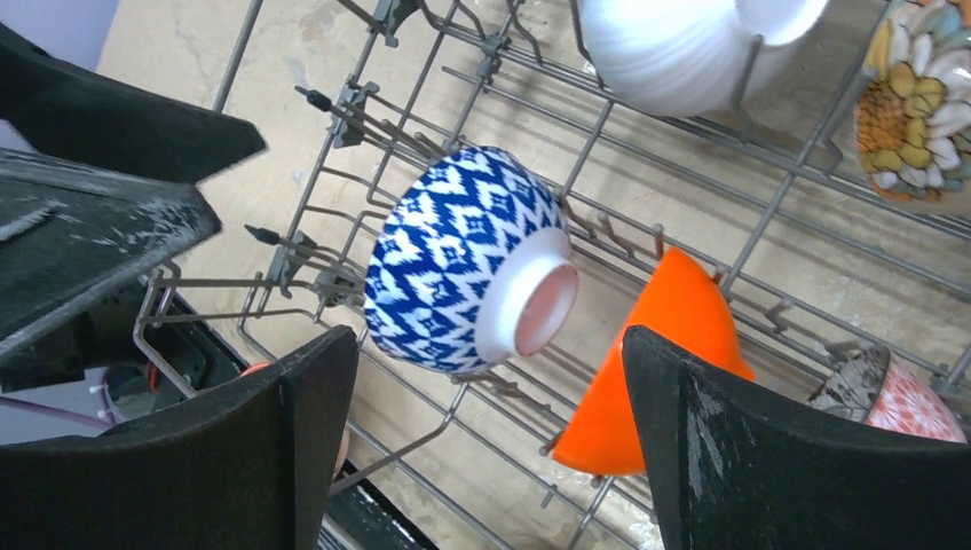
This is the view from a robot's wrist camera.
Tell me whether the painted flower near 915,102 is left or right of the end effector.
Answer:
right
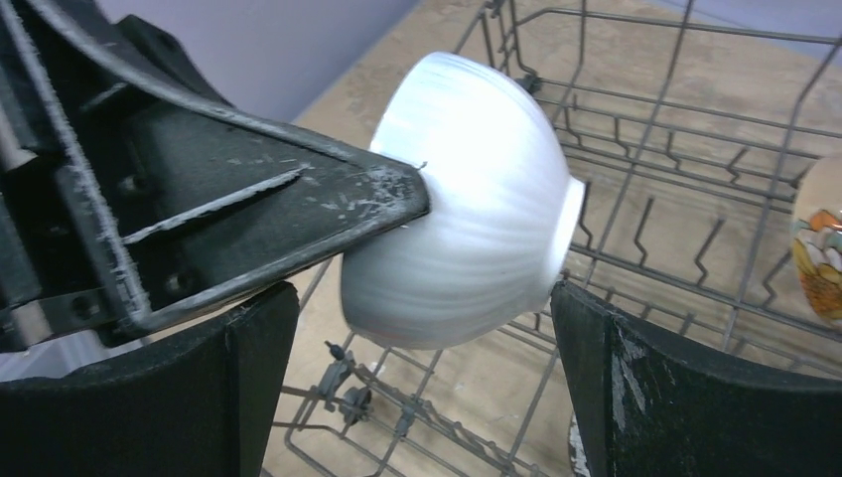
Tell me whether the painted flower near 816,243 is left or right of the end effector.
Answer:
right
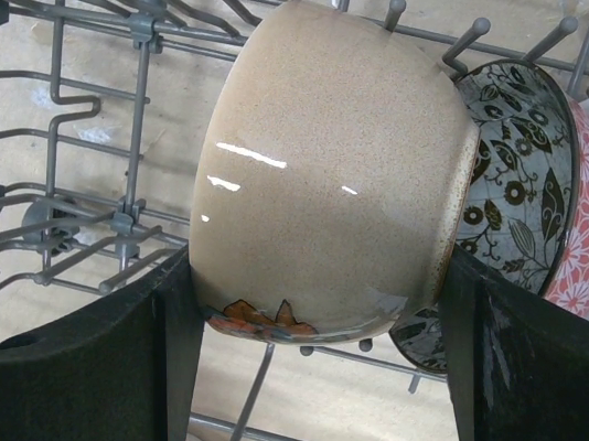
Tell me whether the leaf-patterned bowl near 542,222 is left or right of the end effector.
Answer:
right
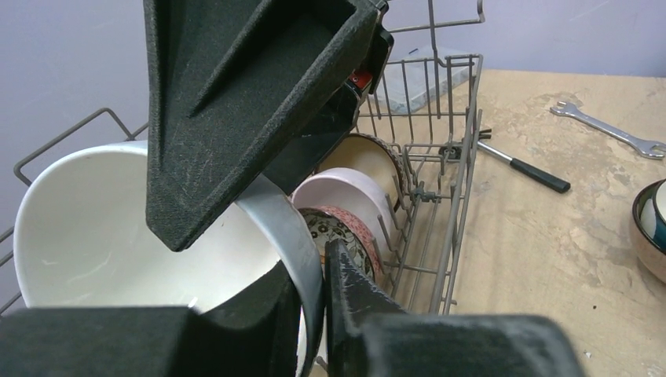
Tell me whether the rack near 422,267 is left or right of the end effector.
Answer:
right
